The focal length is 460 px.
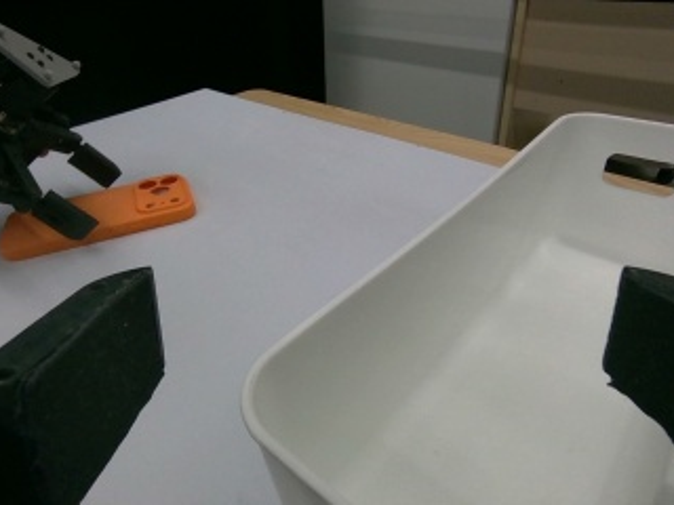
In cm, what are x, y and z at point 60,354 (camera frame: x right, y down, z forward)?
(-3.7, 1.4, 6.1)

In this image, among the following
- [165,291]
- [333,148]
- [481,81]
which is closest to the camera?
[165,291]

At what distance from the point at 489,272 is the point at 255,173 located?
0.902 feet

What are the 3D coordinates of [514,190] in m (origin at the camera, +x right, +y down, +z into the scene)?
(0.094, -0.033, 0.241)

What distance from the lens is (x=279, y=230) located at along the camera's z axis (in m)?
0.37

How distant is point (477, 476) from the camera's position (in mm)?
190

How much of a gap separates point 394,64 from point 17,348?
1731 mm

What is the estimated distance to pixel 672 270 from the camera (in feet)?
0.91

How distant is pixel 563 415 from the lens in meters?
0.21

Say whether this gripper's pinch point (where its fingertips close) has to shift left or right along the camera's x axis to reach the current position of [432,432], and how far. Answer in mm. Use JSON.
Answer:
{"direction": "right", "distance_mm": 34}

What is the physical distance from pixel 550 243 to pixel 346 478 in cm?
21.7

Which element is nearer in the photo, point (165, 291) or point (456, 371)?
point (456, 371)

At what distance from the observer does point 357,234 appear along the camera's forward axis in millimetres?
354

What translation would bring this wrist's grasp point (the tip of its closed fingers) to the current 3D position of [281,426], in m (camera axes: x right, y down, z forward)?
(-0.027, 0.048, 0.032)

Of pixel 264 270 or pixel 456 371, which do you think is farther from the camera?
pixel 264 270

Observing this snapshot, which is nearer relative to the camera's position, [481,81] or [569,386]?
[569,386]

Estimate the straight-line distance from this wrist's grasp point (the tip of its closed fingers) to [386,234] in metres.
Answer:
0.24

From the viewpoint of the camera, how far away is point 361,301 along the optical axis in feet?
0.51

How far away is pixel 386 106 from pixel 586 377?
164.3 cm

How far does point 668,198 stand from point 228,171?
0.37 m

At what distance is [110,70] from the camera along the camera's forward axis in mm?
1108

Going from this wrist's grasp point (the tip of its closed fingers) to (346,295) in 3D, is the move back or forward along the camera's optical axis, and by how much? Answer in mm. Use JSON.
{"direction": "forward", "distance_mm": 37}

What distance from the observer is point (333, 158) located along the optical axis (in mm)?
474

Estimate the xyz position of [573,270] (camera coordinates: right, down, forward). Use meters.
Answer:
(0.156, 0.012, 0.298)

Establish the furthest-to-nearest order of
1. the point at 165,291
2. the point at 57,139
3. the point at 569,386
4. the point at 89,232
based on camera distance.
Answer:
the point at 57,139 → the point at 89,232 → the point at 165,291 → the point at 569,386

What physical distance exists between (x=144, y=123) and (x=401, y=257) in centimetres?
54.8

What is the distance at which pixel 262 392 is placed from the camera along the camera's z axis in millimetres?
129
